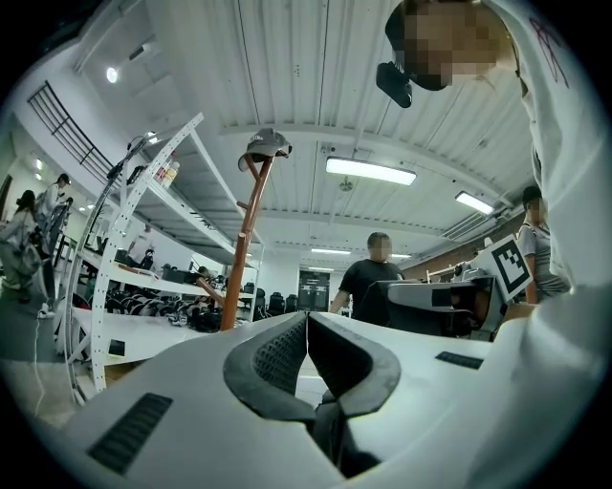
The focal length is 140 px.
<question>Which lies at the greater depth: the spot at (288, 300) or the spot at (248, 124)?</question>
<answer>the spot at (288, 300)</answer>
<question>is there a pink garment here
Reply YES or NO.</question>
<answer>NO</answer>
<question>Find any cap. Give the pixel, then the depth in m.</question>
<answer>(265, 145), 0.42 m</answer>
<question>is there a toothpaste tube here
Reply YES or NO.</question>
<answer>NO</answer>
